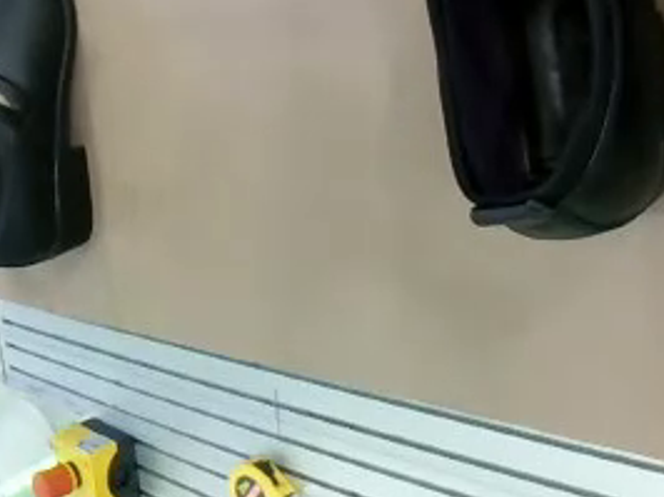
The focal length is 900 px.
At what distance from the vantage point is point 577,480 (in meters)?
0.56

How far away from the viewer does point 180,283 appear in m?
0.56

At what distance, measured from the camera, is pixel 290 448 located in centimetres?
74.1

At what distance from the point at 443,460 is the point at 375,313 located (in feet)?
0.70

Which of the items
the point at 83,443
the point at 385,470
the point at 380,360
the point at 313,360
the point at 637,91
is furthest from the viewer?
the point at 83,443

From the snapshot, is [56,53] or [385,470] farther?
[385,470]

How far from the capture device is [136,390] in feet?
2.87

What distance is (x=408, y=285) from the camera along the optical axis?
0.45 meters

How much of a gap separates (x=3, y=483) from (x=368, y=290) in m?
0.64

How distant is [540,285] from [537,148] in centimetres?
8.4

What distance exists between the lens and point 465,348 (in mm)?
429

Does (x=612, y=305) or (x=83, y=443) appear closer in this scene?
(x=612, y=305)

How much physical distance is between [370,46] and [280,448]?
16.55 inches

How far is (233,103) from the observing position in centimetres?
49.6

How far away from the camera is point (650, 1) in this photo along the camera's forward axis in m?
0.29

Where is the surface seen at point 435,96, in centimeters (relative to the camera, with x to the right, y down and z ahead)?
(4.8, -7.0, 41.0)

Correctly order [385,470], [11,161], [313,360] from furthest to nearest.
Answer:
[385,470] → [11,161] → [313,360]

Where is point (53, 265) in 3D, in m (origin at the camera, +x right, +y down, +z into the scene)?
(-0.209, 0.012, 0.660)

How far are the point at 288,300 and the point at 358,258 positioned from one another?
0.06 m

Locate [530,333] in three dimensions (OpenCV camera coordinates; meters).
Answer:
(0.090, 0.038, 0.403)

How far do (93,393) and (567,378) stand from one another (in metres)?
0.66

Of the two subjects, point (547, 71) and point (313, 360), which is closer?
point (547, 71)

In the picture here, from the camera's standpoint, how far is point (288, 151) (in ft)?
1.56
